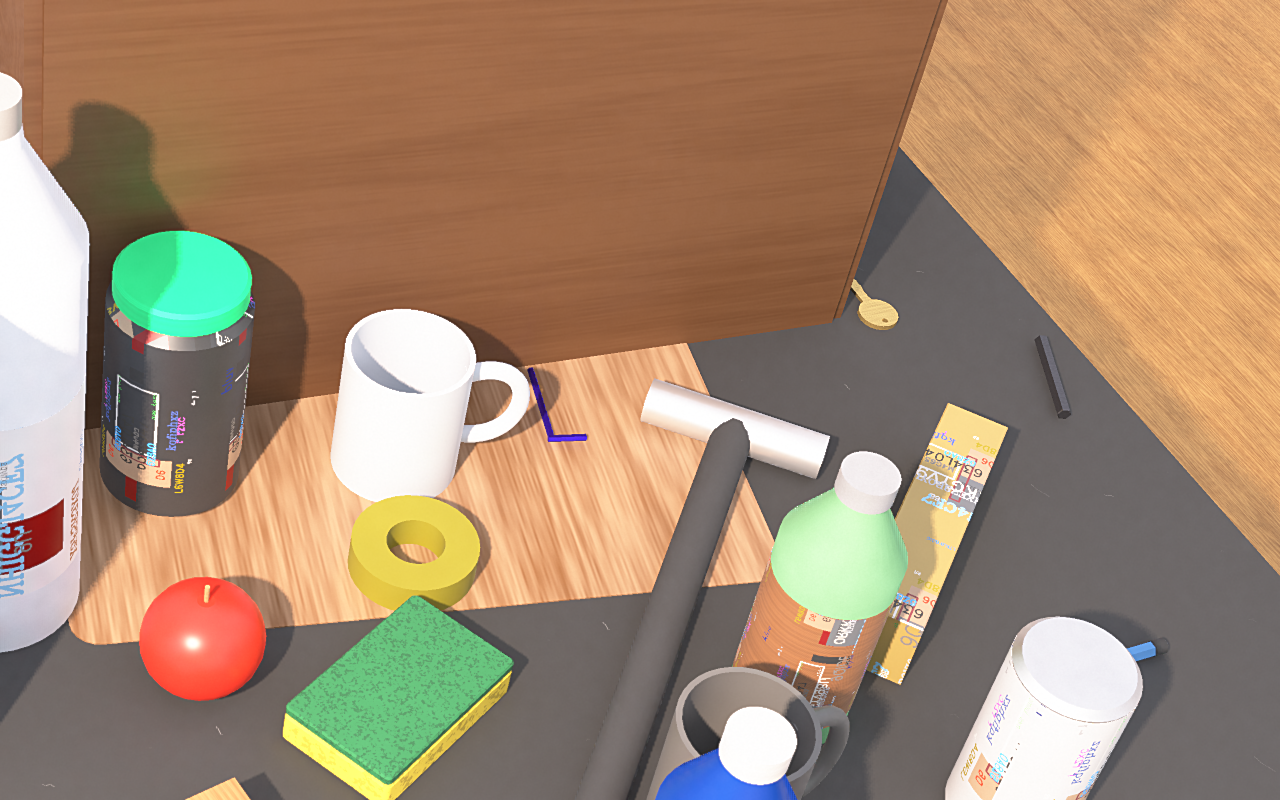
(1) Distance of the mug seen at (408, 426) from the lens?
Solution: Roughly 1.16 meters from the viewpoint.
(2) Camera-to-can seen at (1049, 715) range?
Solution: About 1.03 meters.
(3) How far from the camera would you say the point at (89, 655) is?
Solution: Maybe 1.09 meters.
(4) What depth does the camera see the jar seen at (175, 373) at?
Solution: It's 1.08 meters away.
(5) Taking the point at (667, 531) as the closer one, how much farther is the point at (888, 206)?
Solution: The point at (888, 206) is 0.28 meters farther back.
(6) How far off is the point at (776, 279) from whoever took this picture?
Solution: The camera is 1.35 meters from the point at (776, 279).
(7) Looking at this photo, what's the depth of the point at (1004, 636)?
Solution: Estimated at 1.22 meters.
